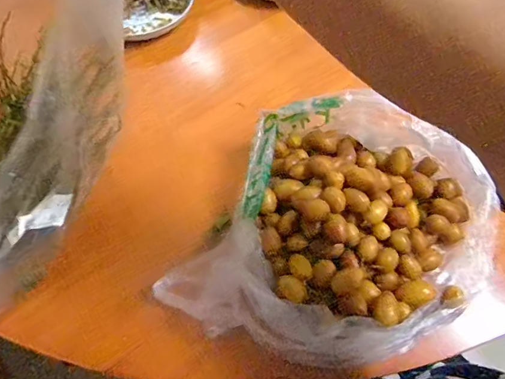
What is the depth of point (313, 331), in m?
0.394
